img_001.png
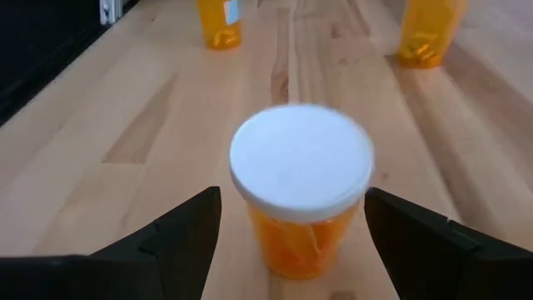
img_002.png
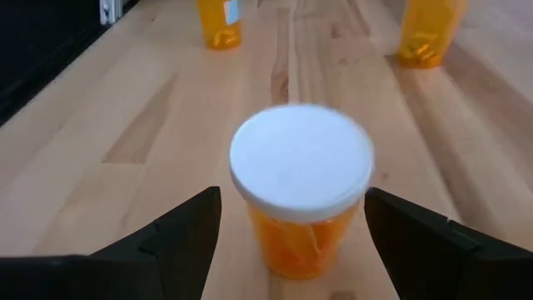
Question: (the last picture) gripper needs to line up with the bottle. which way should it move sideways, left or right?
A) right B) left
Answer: A) right

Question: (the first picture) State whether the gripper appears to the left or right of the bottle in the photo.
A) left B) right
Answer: A) left

